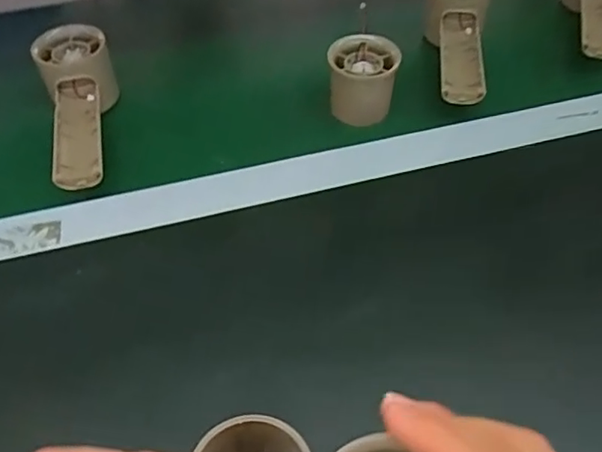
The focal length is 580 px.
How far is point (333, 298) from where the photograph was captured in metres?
0.44

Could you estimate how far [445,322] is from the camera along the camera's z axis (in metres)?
0.43

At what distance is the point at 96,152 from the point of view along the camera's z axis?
423mm

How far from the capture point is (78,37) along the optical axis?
48.3 centimetres

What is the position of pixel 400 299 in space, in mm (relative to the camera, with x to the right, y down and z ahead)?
(75, 55, 438)

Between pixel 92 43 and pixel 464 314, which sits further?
pixel 92 43

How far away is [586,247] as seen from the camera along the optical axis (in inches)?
16.37

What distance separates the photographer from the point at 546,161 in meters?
0.45

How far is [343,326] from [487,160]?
0.17 m

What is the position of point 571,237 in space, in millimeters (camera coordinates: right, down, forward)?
(196, 8, 422)

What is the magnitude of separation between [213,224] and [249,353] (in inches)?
3.79

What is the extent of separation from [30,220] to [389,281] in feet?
0.88

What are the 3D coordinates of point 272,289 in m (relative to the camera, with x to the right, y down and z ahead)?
(-0.021, 0.047, 0.428)

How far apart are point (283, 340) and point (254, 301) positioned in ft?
0.12

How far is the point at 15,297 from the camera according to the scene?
0.37 m

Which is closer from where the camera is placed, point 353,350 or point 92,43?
point 353,350

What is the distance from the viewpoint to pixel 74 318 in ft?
1.24

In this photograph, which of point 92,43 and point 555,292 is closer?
point 555,292

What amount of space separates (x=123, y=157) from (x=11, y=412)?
0.738 feet

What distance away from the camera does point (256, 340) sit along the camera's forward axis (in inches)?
16.53

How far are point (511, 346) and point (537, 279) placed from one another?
0.172 ft
